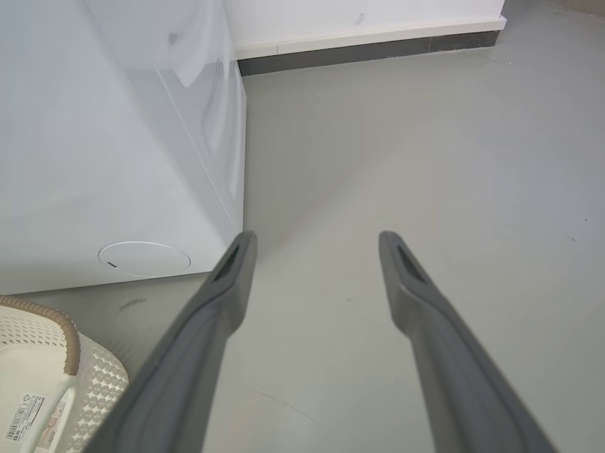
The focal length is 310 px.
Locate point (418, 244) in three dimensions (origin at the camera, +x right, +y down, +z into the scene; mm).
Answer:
(189, 29, 506)

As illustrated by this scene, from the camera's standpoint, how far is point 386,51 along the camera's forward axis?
80.0 centimetres

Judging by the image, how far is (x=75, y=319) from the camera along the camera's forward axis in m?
0.49

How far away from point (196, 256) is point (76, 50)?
28.3 centimetres

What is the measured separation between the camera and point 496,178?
22.28 inches

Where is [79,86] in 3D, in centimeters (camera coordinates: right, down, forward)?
(-15.7, -9.9, 21.8)

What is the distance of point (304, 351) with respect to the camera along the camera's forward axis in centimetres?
43.2

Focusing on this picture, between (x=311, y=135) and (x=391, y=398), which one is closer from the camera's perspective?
(x=391, y=398)

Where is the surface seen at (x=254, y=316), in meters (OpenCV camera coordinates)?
(-0.072, 0.134, 0.466)

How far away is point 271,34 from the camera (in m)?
0.76

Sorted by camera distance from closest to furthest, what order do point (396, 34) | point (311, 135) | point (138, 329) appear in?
point (138, 329)
point (311, 135)
point (396, 34)

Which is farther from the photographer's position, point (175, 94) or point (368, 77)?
point (368, 77)

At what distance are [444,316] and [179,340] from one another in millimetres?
65

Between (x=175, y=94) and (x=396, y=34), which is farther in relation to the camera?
(x=396, y=34)

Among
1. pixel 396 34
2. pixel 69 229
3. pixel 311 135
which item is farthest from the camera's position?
pixel 396 34

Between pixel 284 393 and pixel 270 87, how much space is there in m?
0.70

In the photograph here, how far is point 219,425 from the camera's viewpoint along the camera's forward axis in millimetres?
391

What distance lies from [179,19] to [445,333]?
41.2cm

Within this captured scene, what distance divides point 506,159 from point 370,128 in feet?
0.91

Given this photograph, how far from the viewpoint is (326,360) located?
1.386 ft

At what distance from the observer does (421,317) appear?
0.271 feet

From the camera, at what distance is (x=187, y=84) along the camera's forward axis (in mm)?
347

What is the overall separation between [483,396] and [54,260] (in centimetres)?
50.1
